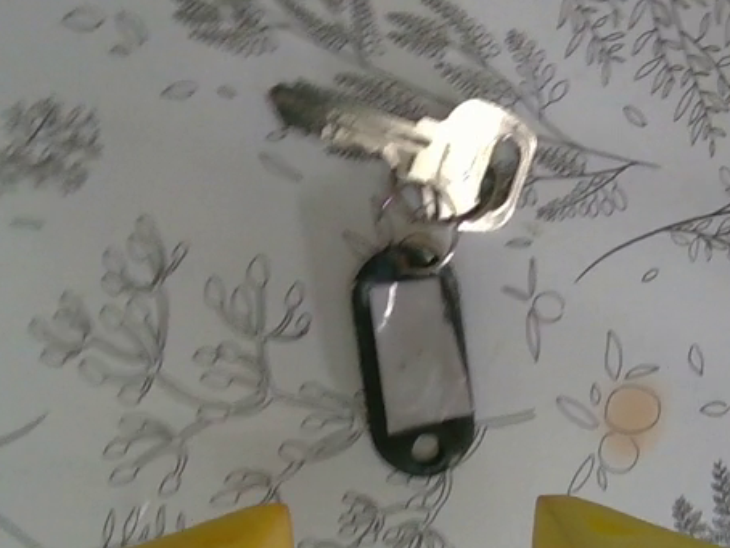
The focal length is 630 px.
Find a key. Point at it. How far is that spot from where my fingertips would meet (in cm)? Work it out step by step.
Where the fingertips would meet: pixel (414, 530), depth ≈ 9.4 cm
Key: pixel (441, 156), depth ≈ 12.6 cm
Forward = object depth - fingertip depth = 12.6 - 9.4 = 3.2 cm
Right of the fingertips ≈ 0.6 cm
Down from the fingertips ≈ -6.4 cm
Straight-line distance = sqrt(forward^2 + right^2 + down^2) = sqrt(3.2^2 + 0.6^2 + (-6.4)^2) = 7.2 cm
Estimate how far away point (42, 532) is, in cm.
12.6
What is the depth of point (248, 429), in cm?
12.9
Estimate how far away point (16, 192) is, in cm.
12.0
